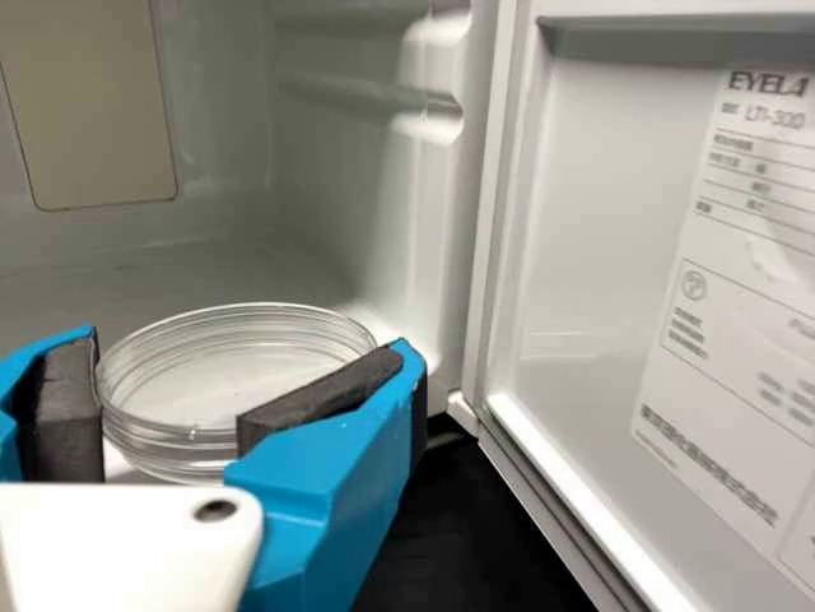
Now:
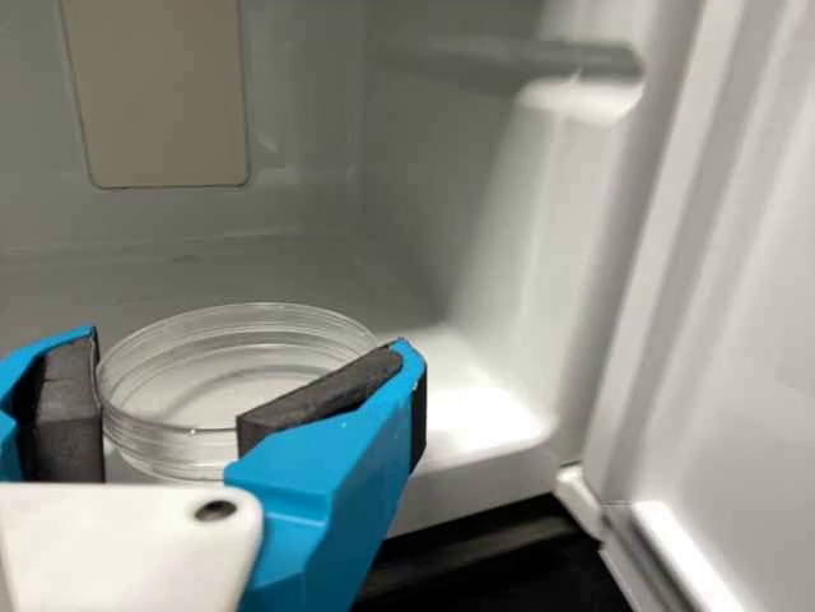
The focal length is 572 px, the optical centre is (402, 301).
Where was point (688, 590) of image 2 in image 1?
[520, 448]
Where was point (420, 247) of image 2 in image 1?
[333, 240]
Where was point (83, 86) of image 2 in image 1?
[22, 123]
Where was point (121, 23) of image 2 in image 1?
[52, 67]
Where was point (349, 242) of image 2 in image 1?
[272, 240]
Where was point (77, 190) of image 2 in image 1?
[23, 214]
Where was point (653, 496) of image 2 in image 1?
[501, 395]
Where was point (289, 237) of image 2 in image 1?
[219, 240]
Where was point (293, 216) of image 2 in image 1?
[220, 221]
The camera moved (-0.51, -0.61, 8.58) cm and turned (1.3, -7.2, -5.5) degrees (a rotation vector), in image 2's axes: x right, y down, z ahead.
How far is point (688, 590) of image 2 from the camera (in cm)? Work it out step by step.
Same point in image 1: (520, 448)
Lens distortion: small
Corrected for the turn = (520, 448) rotated by (-1.3, 7.2, 5.5) degrees = (582, 482)
Parallax in y = 482 - 590 = -108 px
Pixels from centre = 482 - 301 = 181 px
Depth = (focal length * move down - pixels from centre * move ahead) / parallax = (572 * (-0.61) - 181 * 8.58) / (-108) = (-348.92 - 1552.98) / (-108) = -1901.9 / (-108) = 17.6 cm
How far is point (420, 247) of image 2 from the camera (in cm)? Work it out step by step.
Same point in image 1: (333, 240)
Lens distortion: small
Corrected for the turn = (333, 240) rotated by (-1.3, 7.2, 5.5) degrees = (411, 251)
Parallax in x = 411 - 420 = -9 px, too small to triangulate
Depth by eye ≈ 36.6 cm
